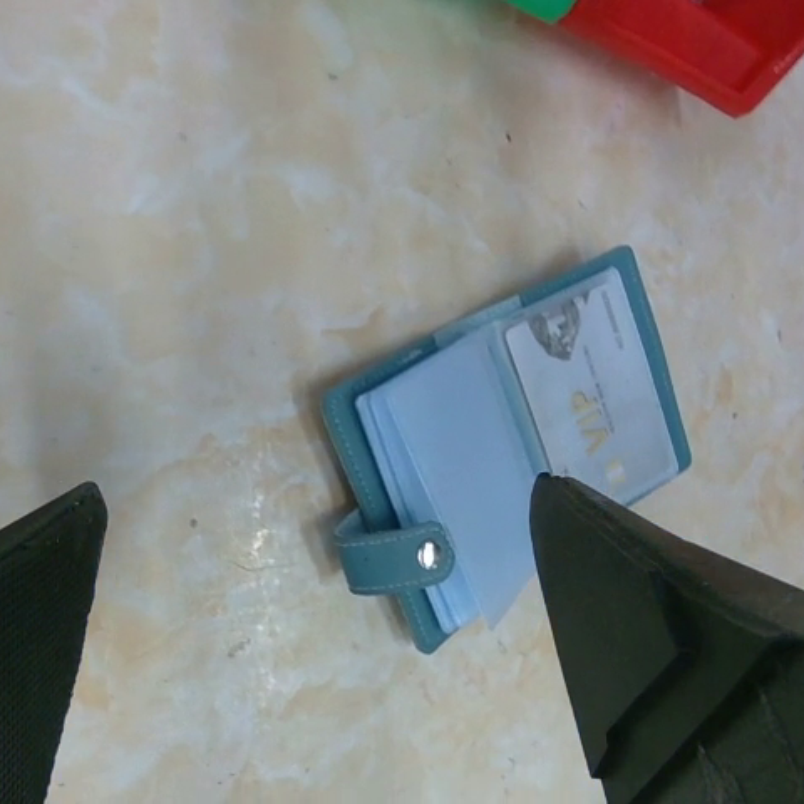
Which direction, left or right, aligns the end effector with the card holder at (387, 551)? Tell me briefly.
Right!
